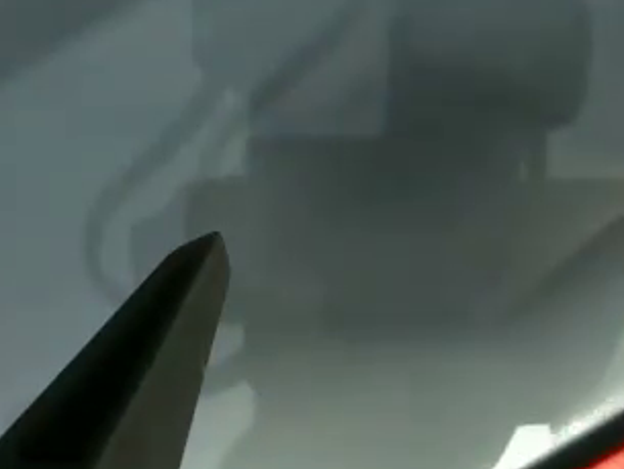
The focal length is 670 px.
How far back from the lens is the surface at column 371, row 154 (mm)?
147 millimetres
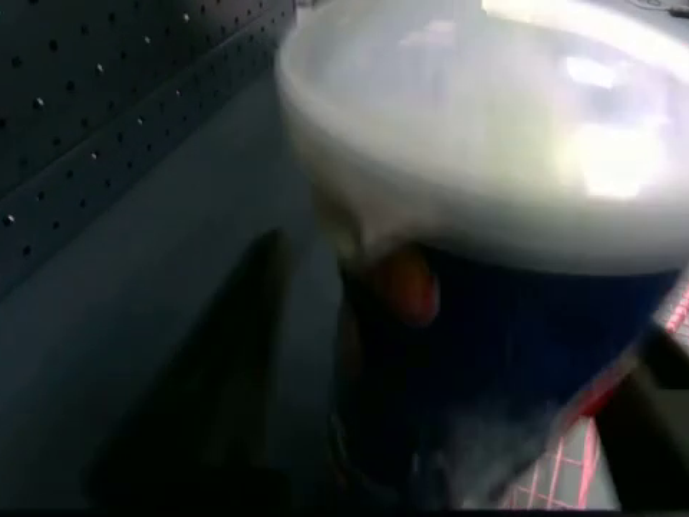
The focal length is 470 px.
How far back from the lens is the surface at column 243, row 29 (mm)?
483 millimetres
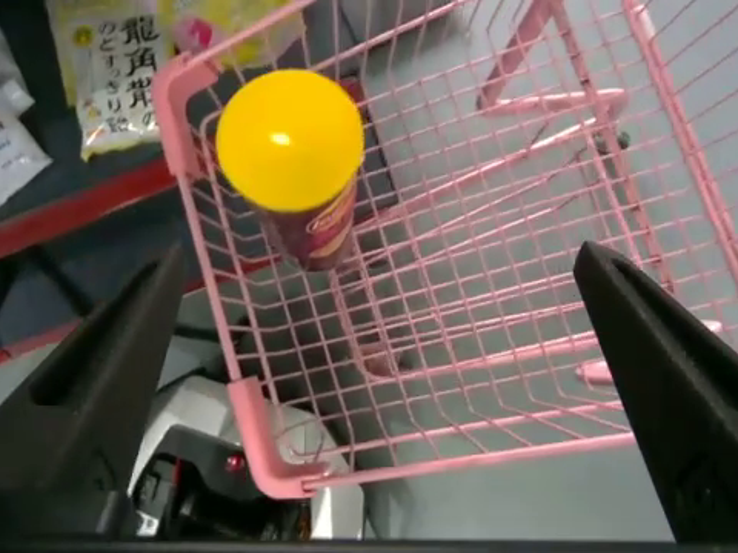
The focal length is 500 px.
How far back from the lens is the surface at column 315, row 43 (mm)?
544 millimetres
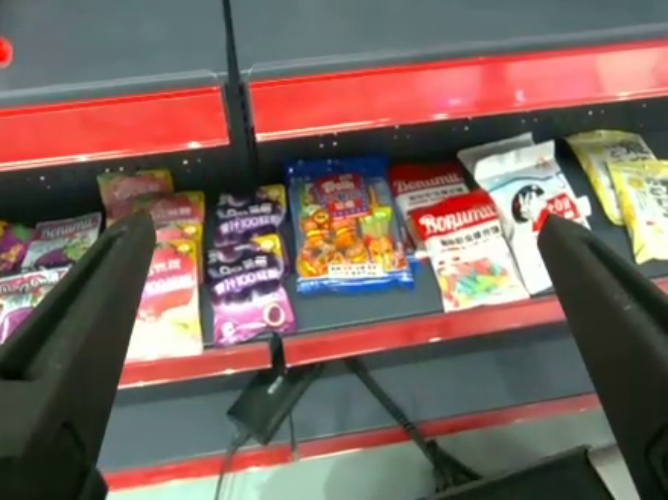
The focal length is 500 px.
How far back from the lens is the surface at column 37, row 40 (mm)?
346 millimetres
